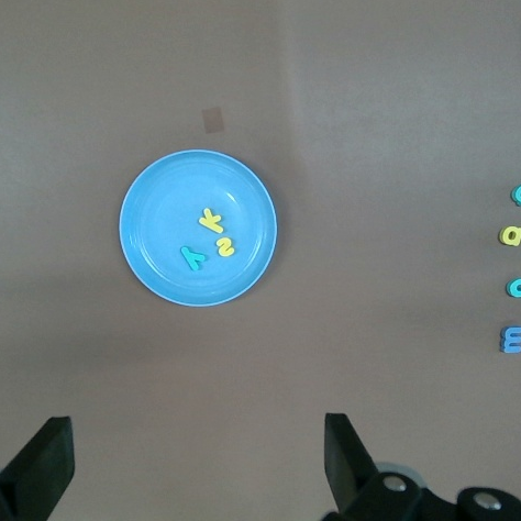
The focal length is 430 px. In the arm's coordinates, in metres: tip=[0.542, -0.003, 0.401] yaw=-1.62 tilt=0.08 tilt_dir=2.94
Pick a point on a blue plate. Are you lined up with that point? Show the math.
Blue plate: pixel (198, 229)
Spot straight below the gripper: (223, 257)
Error right in the picture ≈ -0.032 m
Error up in the picture ≈ 0.037 m
Picture right, in the arm's axes = (cos(yaw), sin(yaw)) = (cos(-1.62), sin(-1.62)) = (-0.049, -0.999)
Picture up, in the arm's axes = (-sin(yaw), cos(yaw)) = (0.999, -0.049)
Move = error right × picture right + error up × picture up = -0.032 × (-0.049, -0.999) + 0.037 × (0.999, -0.049) = (0.039, 0.030) m
Goal = tip + move = (0.542, -0.003) + (0.039, 0.030) = (0.581, 0.027) m
Distance to move = √(0.039² + 0.030²) = 0.049 m
Lined up (within 0.02 m)? 0.049 ≥ 0.02, so no
